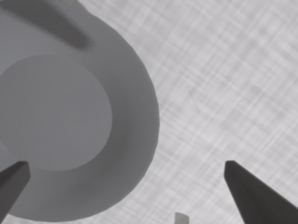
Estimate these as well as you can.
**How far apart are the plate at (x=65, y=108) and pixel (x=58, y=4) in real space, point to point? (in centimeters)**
7.4

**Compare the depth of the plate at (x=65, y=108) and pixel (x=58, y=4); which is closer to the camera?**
pixel (x=58, y=4)

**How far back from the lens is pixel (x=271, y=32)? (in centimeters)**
18.8

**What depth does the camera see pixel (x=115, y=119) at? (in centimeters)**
19.9

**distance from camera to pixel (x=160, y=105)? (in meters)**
0.202

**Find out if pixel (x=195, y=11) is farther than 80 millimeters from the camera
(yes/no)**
Yes.

